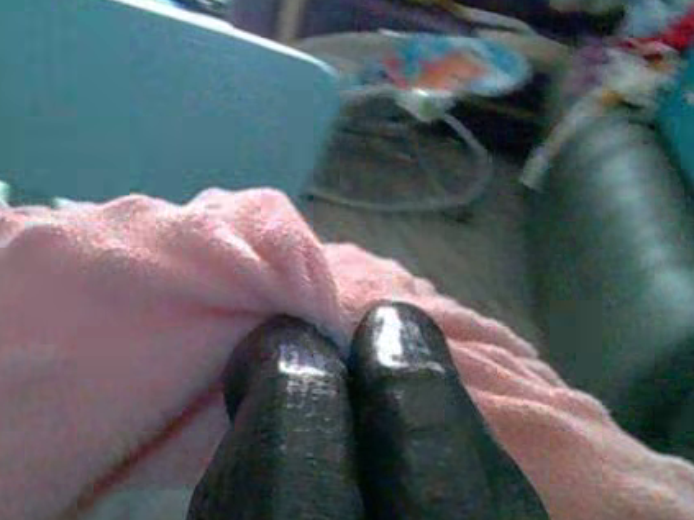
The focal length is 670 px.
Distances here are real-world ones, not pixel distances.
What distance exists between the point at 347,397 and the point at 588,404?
62mm

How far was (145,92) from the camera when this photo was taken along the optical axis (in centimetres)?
57.6

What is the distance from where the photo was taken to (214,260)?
99mm

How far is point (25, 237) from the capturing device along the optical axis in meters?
0.106

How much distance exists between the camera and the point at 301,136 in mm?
589

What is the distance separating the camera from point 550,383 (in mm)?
139

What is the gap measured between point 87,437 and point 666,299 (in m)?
0.899

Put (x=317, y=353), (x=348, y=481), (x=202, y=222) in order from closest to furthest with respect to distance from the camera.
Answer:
(x=348, y=481) → (x=317, y=353) → (x=202, y=222)

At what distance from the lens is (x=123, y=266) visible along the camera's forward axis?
9.9cm

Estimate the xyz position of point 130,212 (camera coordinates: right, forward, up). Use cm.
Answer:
(-3.9, 11.6, 0.8)

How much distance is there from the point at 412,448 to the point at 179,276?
4.8cm

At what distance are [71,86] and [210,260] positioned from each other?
0.549 m

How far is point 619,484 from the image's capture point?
103 millimetres

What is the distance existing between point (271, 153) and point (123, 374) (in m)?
0.513

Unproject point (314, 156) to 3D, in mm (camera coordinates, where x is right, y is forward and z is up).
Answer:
(-31, 596, 91)

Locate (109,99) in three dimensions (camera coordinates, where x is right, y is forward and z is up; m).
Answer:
(-0.212, 0.579, 0.142)

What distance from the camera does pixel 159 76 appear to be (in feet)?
1.870

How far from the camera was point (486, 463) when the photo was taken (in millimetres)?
66

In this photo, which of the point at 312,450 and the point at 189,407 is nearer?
the point at 312,450

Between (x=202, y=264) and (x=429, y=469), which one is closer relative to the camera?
(x=429, y=469)

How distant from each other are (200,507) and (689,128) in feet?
3.933

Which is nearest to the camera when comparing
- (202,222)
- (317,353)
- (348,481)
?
(348,481)
